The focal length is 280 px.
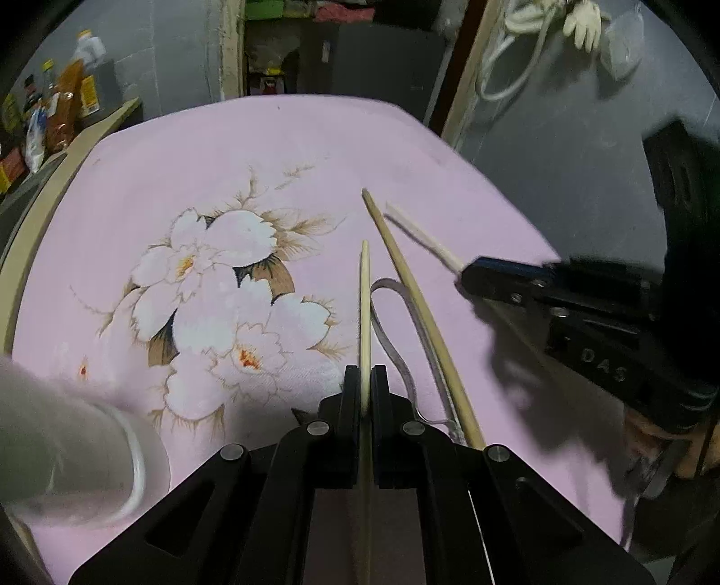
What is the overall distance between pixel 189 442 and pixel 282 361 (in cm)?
6.0

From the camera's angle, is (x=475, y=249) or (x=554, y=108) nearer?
(x=475, y=249)

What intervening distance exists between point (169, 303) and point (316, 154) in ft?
0.568

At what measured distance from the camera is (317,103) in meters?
0.279

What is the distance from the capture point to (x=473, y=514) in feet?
0.141

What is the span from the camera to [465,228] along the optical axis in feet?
0.631

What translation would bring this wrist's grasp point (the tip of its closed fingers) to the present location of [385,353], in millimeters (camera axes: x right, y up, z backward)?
(12, 10, -4)

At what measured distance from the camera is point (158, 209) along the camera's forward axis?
0.158m

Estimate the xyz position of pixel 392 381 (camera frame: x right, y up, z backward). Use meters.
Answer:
(0.015, -0.037, -0.128)

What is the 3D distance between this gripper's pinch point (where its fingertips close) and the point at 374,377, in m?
0.022

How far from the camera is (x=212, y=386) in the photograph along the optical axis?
0.356 feet

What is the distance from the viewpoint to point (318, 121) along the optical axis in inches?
9.91

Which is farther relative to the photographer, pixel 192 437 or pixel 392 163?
pixel 392 163

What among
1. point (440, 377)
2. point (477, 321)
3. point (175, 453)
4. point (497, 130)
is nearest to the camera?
point (175, 453)

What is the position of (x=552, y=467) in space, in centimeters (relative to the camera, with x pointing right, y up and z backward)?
(11.1, -9.5, -11.0)

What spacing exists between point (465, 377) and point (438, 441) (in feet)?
0.234

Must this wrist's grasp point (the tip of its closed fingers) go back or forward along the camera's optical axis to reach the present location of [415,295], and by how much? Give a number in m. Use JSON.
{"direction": "forward", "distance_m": 0.023}

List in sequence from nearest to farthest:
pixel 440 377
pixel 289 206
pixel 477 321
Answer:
pixel 440 377
pixel 477 321
pixel 289 206

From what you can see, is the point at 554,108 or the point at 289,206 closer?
the point at 289,206

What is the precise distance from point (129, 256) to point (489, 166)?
1.030 meters

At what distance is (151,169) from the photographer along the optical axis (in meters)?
0.180

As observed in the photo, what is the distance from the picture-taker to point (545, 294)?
107 millimetres

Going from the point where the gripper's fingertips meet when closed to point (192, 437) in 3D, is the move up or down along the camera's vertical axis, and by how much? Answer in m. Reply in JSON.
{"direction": "down", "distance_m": 0.025}

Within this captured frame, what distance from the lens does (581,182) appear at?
0.519 metres

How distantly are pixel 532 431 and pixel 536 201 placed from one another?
825 mm

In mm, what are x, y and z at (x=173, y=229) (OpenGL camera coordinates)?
(-127, 50, -151)

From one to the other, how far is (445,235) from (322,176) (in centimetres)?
10.5
